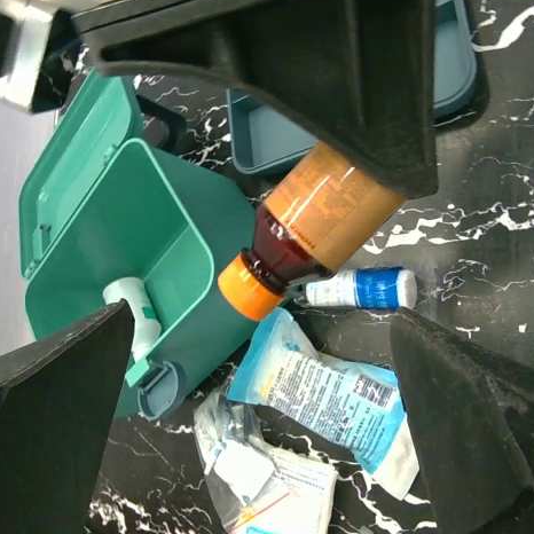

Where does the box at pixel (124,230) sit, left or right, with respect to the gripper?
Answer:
left
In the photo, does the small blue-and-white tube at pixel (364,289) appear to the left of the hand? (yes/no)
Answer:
no
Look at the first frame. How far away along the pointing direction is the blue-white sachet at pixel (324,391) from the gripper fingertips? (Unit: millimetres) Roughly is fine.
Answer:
64
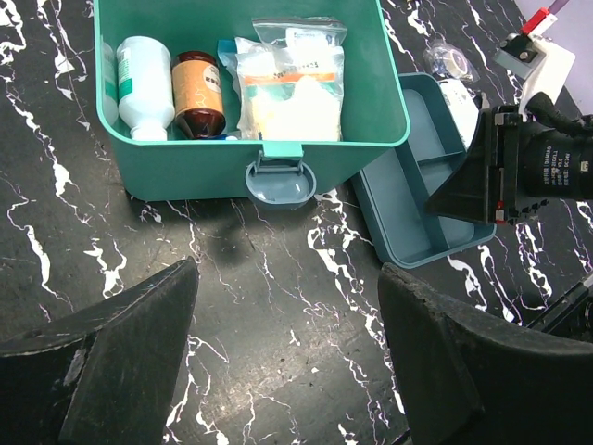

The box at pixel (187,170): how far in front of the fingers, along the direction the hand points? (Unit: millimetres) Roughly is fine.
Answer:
111
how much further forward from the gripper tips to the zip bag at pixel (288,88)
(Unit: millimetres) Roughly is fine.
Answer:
206
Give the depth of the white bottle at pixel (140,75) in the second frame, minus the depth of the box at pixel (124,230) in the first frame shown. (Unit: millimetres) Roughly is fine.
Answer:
-142
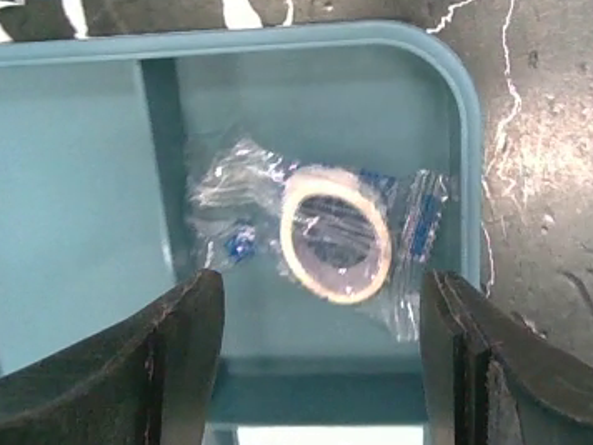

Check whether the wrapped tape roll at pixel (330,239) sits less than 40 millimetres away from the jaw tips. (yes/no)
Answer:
yes
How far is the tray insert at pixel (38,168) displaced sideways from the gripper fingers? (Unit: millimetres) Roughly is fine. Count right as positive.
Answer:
-82
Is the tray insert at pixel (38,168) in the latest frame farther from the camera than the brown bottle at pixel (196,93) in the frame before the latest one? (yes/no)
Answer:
no
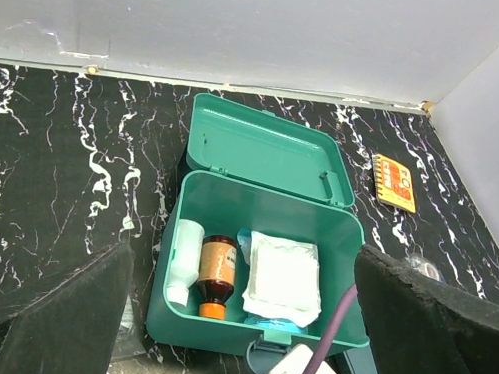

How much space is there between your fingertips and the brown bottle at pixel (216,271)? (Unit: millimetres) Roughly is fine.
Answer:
303
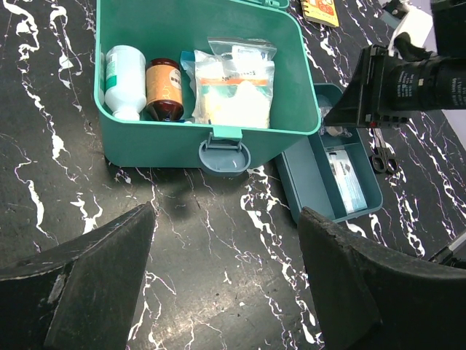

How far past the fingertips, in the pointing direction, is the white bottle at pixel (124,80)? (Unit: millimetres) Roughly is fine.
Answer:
201
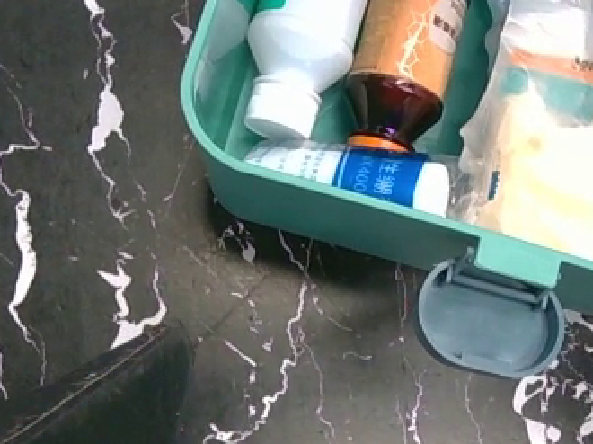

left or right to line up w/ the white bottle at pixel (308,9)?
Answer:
left
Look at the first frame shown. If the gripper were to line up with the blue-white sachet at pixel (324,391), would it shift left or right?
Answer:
right
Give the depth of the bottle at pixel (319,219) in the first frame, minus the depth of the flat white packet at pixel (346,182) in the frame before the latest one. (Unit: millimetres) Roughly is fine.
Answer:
-267
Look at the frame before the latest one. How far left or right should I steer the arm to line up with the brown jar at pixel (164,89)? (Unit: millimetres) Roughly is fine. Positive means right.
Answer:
-74
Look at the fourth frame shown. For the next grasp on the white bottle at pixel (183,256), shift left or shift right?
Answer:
left
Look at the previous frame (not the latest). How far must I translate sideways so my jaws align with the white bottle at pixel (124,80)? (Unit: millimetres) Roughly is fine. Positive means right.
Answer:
-115
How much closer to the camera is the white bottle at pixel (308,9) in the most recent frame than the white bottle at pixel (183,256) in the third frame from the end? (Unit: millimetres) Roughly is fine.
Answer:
154
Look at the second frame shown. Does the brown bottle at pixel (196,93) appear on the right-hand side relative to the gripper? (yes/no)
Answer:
no
